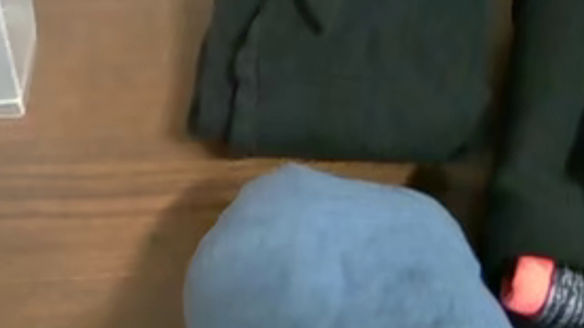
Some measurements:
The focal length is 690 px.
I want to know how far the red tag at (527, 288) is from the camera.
8.4 in
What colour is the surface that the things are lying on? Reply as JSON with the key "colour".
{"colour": "brown"}
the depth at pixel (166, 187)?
11.2 in
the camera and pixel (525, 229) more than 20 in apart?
No
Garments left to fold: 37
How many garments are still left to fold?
There are 37 garments left to fold.
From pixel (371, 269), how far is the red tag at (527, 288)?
2.1 in
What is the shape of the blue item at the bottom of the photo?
Rounded, like a dome
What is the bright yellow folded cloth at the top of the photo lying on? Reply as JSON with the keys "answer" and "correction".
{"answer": "a wooden surface", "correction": "the folded cloth at the top is dark, not bright yellow"}
